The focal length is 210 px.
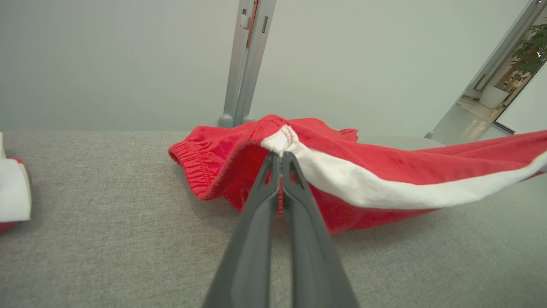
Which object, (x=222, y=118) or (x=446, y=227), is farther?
(x=222, y=118)

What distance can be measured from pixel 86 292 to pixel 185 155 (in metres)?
0.11

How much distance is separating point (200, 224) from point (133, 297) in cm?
6.2

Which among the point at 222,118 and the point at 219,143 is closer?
the point at 219,143

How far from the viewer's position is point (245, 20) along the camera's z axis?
46.7cm

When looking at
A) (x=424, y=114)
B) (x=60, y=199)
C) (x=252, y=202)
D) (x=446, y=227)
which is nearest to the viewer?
(x=252, y=202)

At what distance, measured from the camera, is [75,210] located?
0.15m

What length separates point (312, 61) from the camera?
1.917ft

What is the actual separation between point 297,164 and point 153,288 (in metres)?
0.12

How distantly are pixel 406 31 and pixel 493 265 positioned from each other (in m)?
0.65

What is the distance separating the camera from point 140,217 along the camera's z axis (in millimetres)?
160

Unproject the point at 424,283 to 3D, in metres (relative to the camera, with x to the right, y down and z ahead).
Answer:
(0.137, 0.125, 0.182)

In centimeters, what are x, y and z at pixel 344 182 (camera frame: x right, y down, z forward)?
(4.0, 2.1, 11.8)

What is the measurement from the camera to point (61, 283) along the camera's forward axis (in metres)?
0.11

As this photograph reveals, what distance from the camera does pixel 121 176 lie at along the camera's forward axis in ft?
0.61

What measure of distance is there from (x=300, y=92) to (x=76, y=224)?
1.914ft

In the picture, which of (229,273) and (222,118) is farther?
(222,118)

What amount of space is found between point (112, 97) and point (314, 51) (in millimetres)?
514

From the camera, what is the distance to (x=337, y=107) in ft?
2.37

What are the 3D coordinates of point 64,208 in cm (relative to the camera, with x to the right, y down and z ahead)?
(-15.6, 4.7, 14.8)

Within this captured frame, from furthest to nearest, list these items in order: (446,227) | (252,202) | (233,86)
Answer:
(233,86)
(446,227)
(252,202)

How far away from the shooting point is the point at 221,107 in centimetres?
57.6

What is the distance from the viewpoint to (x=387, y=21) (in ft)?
1.92
